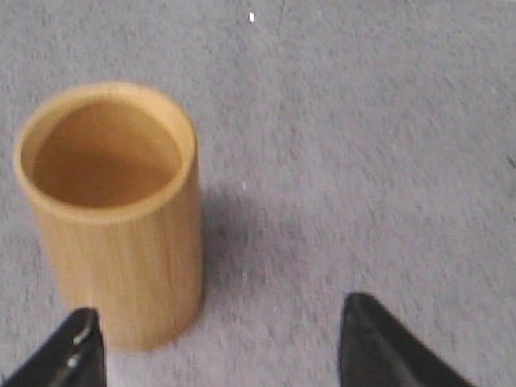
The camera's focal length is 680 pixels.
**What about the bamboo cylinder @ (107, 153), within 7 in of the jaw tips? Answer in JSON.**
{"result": false}

